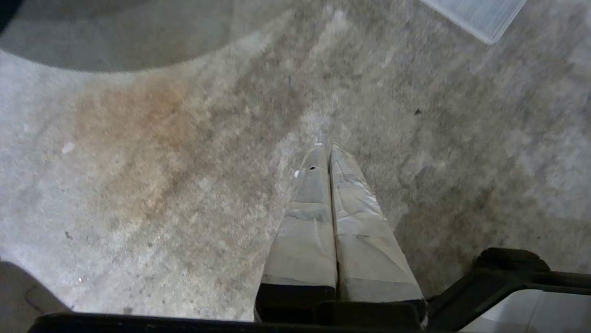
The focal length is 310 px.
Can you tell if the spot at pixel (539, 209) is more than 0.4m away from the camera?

Yes.

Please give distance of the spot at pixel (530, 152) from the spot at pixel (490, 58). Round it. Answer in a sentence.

The direct distance between the spot at pixel (530, 152) and the spot at pixel (490, 58) works out to 0.19m.

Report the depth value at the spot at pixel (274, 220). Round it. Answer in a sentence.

Measured from the camera, the spot at pixel (274, 220) is 0.58m away.

